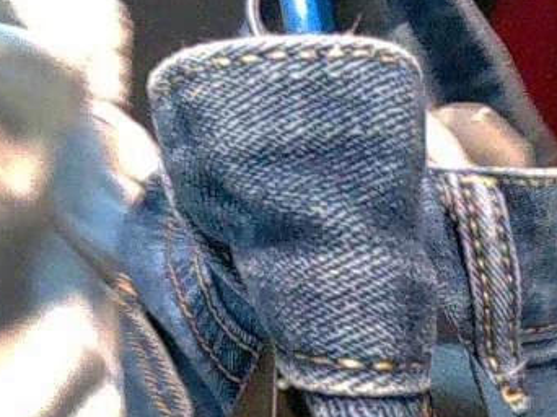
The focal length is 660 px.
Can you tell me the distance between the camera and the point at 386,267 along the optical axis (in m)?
0.068

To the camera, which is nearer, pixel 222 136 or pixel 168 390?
pixel 222 136

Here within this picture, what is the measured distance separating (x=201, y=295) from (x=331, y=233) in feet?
0.150

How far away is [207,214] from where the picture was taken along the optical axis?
0.250ft

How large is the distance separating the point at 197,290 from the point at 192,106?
0.046 meters

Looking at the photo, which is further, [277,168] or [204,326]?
[204,326]

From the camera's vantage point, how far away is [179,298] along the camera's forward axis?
0.113 m

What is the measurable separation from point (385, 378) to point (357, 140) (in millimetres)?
25

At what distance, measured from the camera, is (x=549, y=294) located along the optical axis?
12.2 centimetres

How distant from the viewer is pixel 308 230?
0.227 feet

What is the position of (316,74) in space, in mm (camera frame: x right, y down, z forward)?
(4, -14, 66)

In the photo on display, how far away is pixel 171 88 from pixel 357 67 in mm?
21

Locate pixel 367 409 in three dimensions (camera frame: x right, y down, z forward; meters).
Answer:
(0.009, 0.021, 0.067)

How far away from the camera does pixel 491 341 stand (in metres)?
0.115

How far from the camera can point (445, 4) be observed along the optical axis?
145 mm

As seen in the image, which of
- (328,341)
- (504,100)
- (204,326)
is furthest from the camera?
(504,100)

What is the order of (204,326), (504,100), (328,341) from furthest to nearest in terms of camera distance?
1. (504,100)
2. (204,326)
3. (328,341)

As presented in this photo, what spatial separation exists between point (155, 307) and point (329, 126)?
63mm

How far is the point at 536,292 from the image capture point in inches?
4.74

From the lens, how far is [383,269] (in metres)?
0.068

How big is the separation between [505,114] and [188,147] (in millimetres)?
106

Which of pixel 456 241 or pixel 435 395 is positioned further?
pixel 456 241

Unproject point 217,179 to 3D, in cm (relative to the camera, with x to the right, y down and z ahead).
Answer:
(-0.7, -0.3, 7.3)
